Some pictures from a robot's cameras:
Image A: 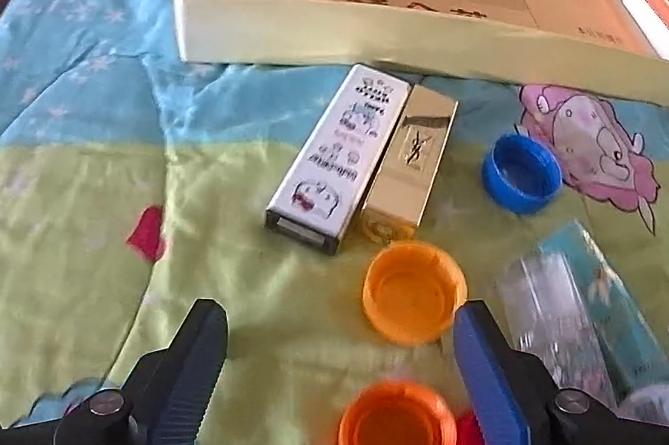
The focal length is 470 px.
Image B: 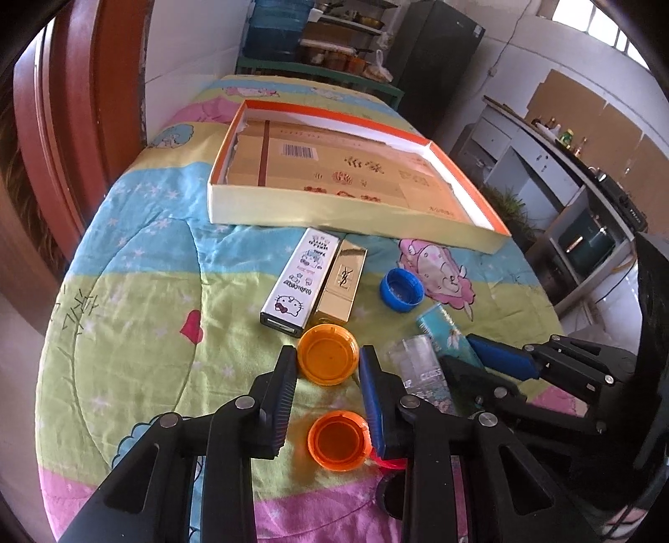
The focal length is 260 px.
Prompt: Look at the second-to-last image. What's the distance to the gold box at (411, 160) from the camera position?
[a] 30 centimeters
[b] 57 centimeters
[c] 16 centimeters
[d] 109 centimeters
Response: c

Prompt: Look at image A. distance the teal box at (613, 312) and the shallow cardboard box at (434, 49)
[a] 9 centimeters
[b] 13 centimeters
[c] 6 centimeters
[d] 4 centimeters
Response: b

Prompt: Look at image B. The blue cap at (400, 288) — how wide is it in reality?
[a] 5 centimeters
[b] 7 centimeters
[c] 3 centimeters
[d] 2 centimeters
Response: c

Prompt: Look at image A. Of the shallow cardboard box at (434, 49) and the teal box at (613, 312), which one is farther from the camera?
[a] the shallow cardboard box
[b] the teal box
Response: a

